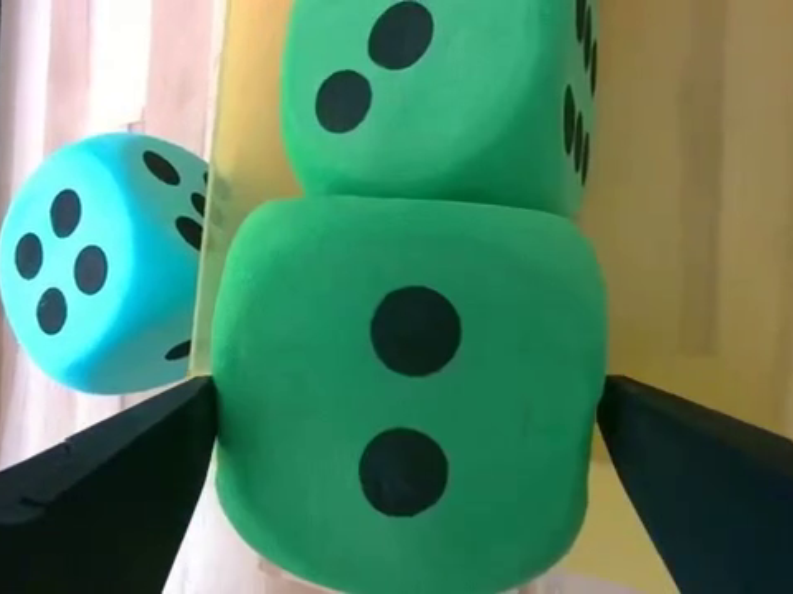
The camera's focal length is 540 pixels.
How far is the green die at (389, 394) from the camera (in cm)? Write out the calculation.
Real size: about 6.8 cm
Edges: (221, 392), (599, 398)
Apparent size = sqrt((599 - 221)^2 + (398 - 392)^2) = 378 px
Distance = focal length * real size / apparent size = 540 * 6.8 / 378 = 9.7 cm
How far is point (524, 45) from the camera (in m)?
0.10
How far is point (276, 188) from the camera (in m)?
0.15
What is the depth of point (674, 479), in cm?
8.5
